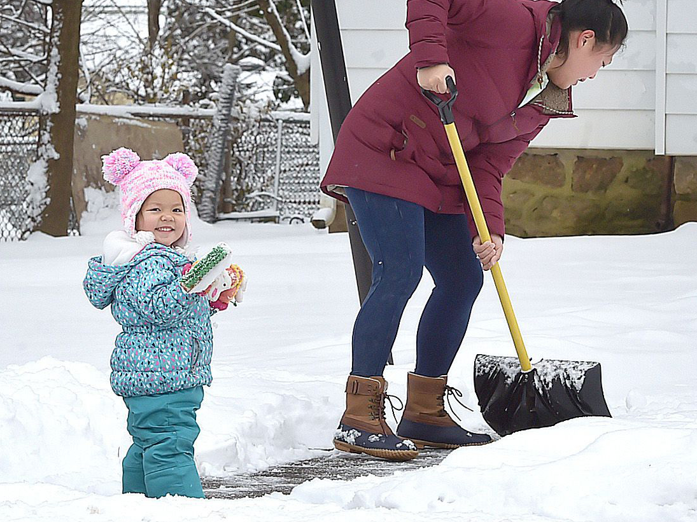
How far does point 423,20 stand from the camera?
573 cm

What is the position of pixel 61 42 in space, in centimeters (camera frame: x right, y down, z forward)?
(-265, -202, 1981)

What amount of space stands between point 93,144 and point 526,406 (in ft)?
55.2

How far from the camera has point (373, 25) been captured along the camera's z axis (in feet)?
47.7

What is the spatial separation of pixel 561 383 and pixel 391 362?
5.25 feet

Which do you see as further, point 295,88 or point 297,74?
point 295,88

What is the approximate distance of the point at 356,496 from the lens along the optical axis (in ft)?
14.4

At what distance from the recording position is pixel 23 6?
3013 centimetres

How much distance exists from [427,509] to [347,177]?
7.06ft

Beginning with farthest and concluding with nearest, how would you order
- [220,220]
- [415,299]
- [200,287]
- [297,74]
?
[297,74], [220,220], [415,299], [200,287]

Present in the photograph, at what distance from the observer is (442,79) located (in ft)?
18.9

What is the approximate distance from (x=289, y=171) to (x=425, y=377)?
20908mm

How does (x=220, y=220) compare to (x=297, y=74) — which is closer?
(x=220, y=220)

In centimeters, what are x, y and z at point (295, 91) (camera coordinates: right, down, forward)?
(-96, -302, 3821)

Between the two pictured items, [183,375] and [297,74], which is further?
[297,74]

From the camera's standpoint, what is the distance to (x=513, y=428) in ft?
21.1

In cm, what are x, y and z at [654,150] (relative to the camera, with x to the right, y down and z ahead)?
(203, -74, 1421)

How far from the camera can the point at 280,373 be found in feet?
25.3

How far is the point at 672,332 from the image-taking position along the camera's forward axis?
8.93 m

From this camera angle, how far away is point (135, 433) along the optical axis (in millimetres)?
4964

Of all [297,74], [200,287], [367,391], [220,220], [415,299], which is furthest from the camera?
[297,74]

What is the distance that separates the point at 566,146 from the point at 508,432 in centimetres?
805

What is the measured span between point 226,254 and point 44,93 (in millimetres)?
15486
